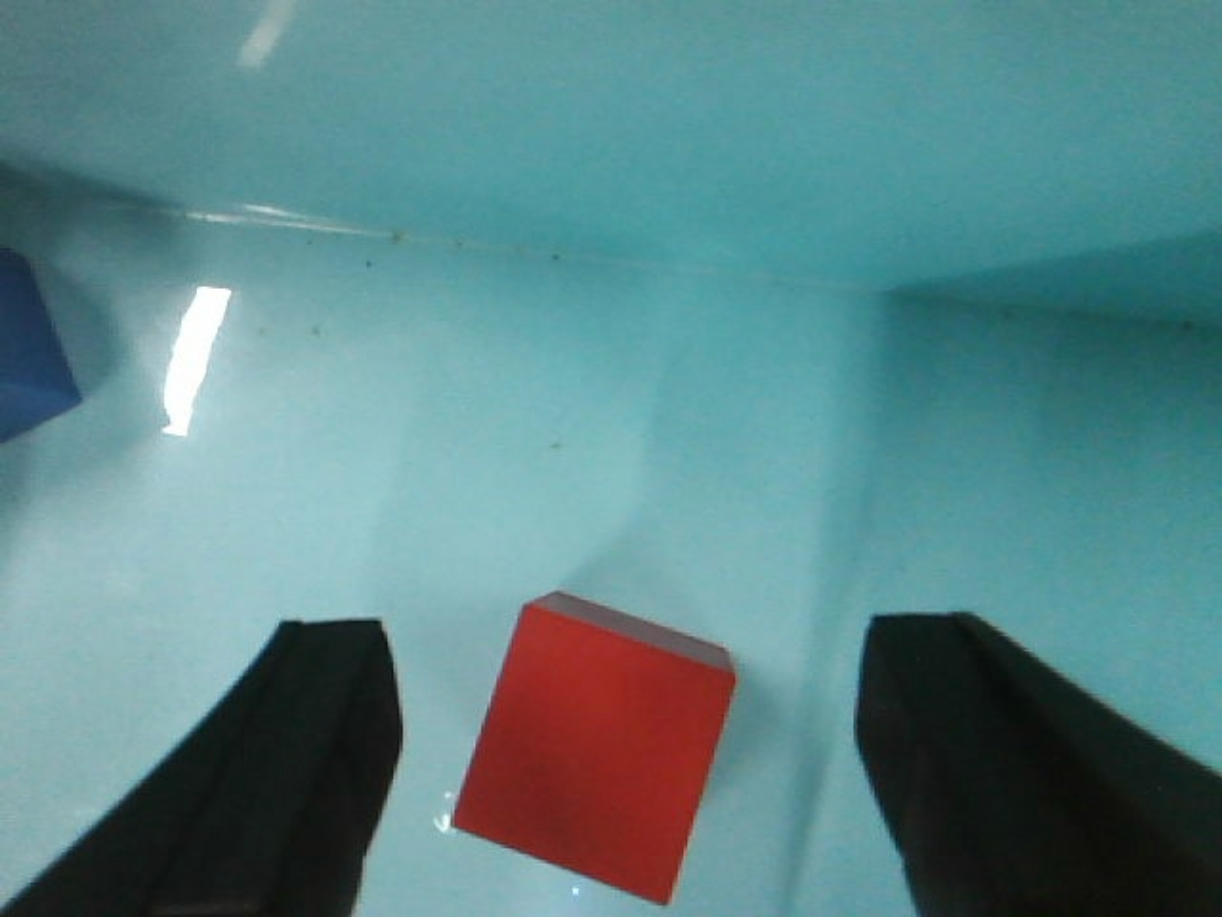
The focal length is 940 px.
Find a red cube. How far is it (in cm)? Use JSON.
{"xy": [594, 749], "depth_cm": 15.0}
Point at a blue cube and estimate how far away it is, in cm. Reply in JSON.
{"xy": [29, 354], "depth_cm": 18.8}
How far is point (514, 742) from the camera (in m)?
0.152
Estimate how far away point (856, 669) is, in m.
0.183
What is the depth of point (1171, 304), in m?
0.179
